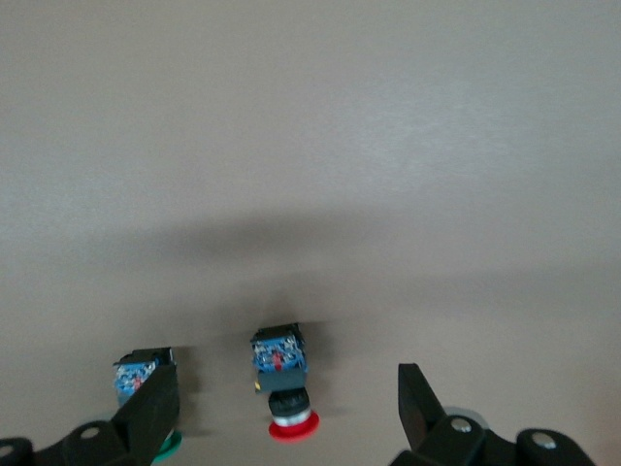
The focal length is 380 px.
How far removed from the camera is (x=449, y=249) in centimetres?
27.1

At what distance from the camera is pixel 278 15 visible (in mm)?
259

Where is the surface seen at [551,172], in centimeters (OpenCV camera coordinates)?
(16.6, -4.3, 25.9)

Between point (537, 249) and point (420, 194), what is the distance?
92 millimetres

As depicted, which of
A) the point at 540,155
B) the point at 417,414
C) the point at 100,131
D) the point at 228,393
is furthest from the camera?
the point at 228,393

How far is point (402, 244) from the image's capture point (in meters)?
0.274

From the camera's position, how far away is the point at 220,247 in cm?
28.6

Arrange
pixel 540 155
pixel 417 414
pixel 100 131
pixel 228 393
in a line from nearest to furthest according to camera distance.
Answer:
pixel 417 414 → pixel 540 155 → pixel 100 131 → pixel 228 393

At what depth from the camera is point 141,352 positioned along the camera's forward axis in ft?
0.971

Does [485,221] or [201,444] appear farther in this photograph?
[201,444]

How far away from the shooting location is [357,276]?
280mm

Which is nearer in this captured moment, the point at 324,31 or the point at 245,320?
the point at 324,31

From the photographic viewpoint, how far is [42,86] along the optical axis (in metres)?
0.280

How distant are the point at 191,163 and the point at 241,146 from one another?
4.0 centimetres

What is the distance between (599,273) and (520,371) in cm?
9.0

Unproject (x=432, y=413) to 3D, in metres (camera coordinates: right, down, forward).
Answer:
(0.037, 0.055, 0.114)

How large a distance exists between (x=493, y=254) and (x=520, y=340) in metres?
0.068

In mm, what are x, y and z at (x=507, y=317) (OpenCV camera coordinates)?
(144, 61, 274)

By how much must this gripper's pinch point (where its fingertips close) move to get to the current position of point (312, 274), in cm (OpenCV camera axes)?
(1.1, -3.0, 11.9)

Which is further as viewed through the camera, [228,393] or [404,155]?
[228,393]

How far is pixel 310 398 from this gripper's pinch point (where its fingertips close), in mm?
151

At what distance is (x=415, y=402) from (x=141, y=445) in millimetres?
89

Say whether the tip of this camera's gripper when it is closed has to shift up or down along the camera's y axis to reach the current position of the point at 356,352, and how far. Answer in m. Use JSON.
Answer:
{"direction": "down", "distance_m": 0.031}

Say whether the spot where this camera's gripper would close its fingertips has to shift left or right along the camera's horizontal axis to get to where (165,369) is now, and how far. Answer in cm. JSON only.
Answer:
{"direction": "left", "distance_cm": 4.6}

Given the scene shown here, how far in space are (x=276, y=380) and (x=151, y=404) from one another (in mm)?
150

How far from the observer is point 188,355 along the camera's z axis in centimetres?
30.1

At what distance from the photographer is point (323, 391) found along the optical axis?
0.295m
